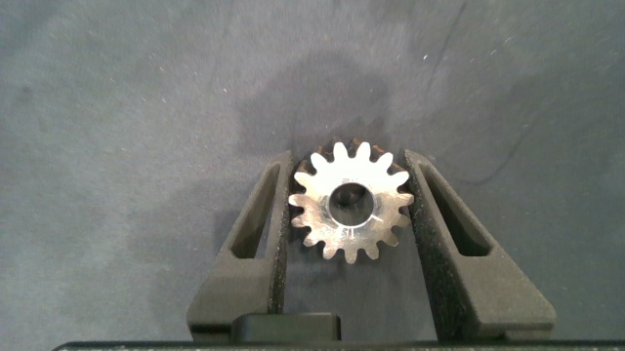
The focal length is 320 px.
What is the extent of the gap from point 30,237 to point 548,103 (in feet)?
0.748

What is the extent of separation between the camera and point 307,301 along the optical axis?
143mm

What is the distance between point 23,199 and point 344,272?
14.6 centimetres

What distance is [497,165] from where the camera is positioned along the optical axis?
0.418 ft

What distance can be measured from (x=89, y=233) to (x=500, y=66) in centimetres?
18.7

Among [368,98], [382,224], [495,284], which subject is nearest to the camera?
[495,284]

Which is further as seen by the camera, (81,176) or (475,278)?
(81,176)

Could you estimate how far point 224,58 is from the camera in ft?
0.408

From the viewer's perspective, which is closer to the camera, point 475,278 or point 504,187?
point 475,278

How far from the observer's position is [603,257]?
133mm

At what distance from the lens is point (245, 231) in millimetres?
86

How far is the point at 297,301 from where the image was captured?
143 mm

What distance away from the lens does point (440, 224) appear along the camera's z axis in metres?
0.084

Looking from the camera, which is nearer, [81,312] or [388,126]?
[388,126]

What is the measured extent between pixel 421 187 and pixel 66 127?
14.4 centimetres

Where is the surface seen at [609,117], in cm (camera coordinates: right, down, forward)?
(11.3, -2.3, 12.2)

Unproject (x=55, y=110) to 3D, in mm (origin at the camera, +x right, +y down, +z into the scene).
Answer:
(-110, -27, 132)

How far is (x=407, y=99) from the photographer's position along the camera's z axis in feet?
0.407

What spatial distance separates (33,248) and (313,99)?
145 millimetres

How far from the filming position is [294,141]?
12.9cm

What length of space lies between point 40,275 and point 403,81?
0.184 meters

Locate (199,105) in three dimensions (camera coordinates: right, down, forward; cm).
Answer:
(-4.8, -2.9, 12.8)

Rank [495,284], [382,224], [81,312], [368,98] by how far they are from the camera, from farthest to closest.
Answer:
1. [81,312]
2. [368,98]
3. [382,224]
4. [495,284]
